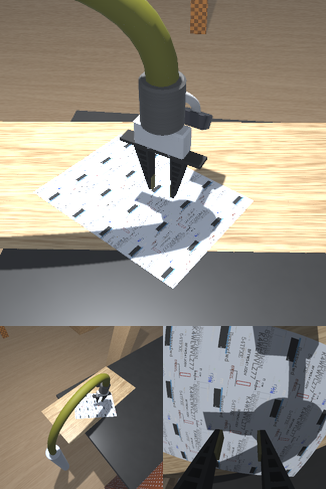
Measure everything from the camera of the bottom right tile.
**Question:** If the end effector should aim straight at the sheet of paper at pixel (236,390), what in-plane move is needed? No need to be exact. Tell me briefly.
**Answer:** Correction is 0cm to the left and 3cm up.

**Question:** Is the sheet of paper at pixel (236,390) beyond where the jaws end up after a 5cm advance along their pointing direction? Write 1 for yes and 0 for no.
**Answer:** 0

